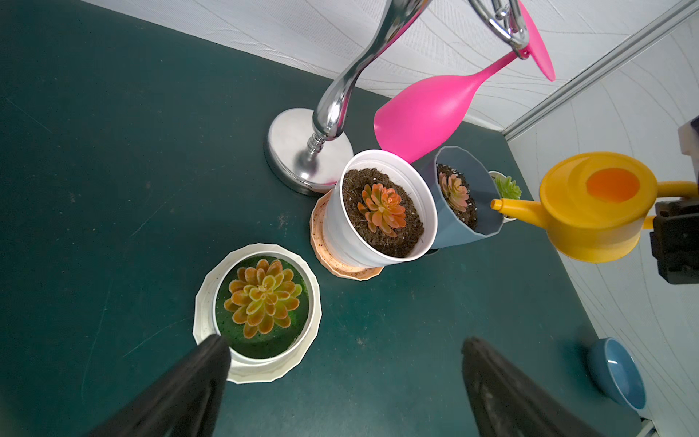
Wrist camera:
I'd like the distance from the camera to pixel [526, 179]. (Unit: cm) Around 75.9 centimeters.
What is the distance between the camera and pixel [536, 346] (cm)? Its depth is about 46.7 centimeters.
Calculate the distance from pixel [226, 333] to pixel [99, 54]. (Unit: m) About 0.380 meters, straight-line.
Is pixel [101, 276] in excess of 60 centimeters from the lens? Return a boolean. false
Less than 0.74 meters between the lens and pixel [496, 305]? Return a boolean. true
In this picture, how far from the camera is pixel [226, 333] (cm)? Maybe 21.1 centimeters.
